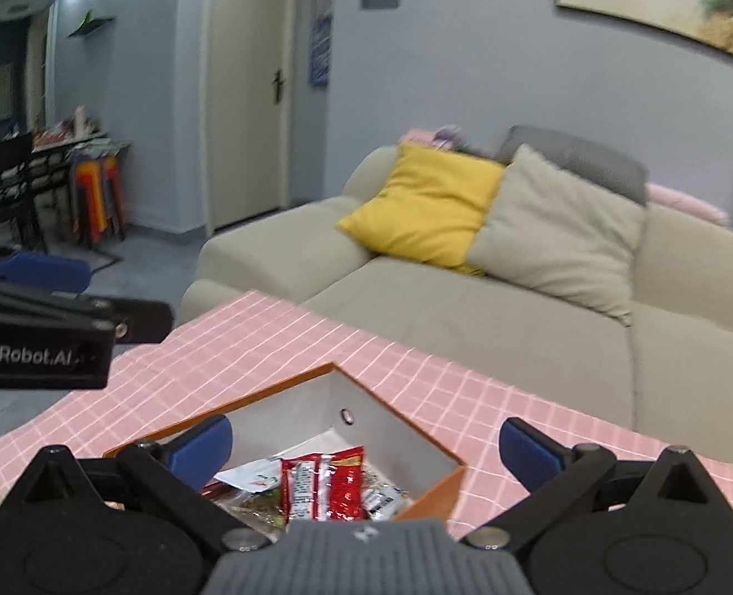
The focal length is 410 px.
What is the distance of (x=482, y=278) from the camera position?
100.6cm

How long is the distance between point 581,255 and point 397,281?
465mm

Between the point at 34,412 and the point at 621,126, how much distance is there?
2147mm

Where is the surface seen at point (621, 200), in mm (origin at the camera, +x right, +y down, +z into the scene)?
(722, -286, 998)

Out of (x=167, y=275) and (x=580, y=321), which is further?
(x=167, y=275)

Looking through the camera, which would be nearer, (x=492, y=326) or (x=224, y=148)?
(x=492, y=326)

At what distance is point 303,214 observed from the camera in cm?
118.8

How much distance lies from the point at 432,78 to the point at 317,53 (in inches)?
61.31

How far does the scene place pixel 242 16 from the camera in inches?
83.09

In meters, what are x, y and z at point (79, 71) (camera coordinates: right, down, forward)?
(-2.223, -1.806, 2.288)

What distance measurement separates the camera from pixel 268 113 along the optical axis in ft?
8.761

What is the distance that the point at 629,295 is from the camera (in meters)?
0.899

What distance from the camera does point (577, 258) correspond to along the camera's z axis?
92.0cm

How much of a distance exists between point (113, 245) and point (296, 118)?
5.095 ft

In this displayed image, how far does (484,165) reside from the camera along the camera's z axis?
115.2 centimetres

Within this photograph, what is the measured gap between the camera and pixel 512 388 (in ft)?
2.093

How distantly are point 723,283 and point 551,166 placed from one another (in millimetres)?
657

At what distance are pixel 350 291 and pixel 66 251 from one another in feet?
7.630

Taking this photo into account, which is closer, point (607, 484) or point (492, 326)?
point (607, 484)

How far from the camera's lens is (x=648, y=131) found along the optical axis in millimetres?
1063

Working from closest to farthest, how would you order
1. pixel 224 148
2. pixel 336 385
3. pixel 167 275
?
pixel 336 385 → pixel 167 275 → pixel 224 148

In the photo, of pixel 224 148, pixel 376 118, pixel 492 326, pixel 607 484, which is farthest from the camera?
pixel 224 148

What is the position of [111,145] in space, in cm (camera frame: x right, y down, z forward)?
(-158.2, -97.2, 210.8)
